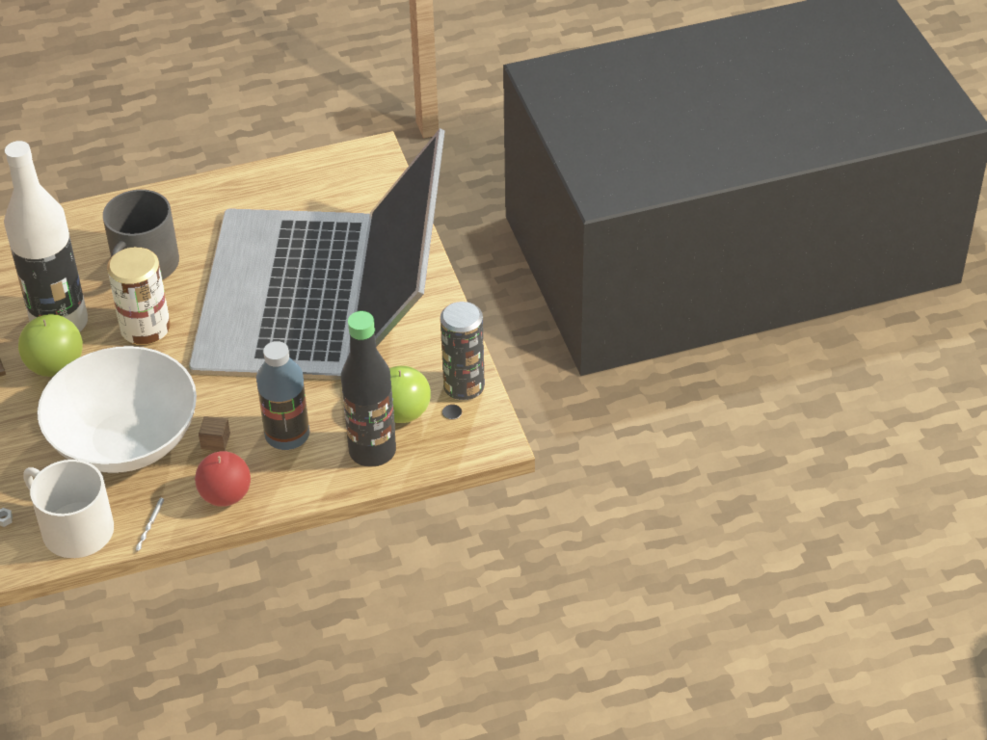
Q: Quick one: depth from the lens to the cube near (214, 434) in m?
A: It's roughly 2.56 m from the lens.
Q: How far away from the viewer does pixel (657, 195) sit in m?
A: Its depth is about 3.57 m.
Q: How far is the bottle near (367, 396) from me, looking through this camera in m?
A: Around 2.46 m.
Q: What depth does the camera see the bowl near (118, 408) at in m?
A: The depth is 2.62 m.
